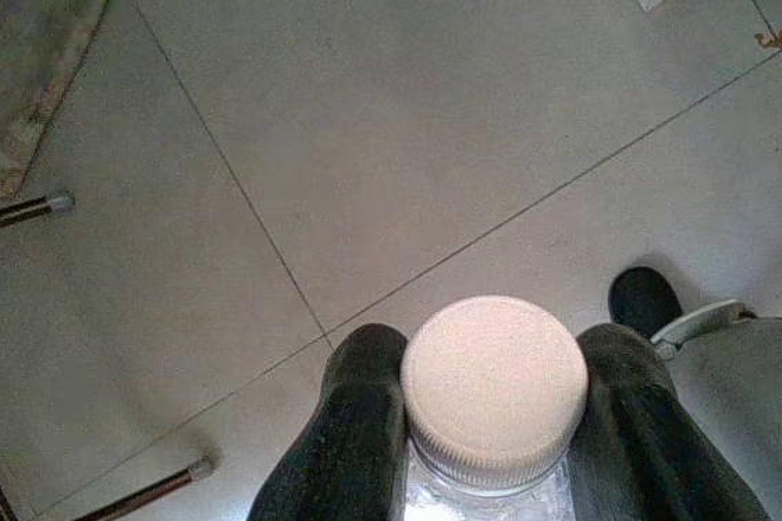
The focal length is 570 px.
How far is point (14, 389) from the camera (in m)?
0.892
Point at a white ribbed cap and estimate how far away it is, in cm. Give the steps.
Location: (493, 368)
Edges: (482, 297), (512, 487)
Size in the image = √((512 - 482)² + (487 - 297)²) = 192 px
True size ≈ 3.0 cm
Depth = focal length × true size / size in the image = 570 × 3.0 / 192 = 8.9 cm
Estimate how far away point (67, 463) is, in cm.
88.3
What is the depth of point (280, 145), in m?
0.695
